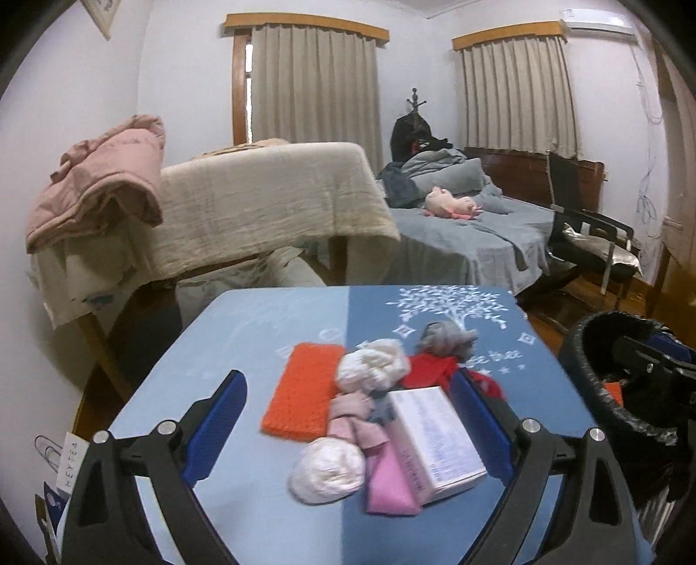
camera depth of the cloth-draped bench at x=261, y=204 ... 24.4 inches.
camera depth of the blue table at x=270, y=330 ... 15.3 inches.
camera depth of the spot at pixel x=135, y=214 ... 15.9 inches.
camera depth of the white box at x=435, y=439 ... 7.0 inches.
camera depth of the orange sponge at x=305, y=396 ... 10.0 inches.
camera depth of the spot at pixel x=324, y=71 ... 79.8 inches.
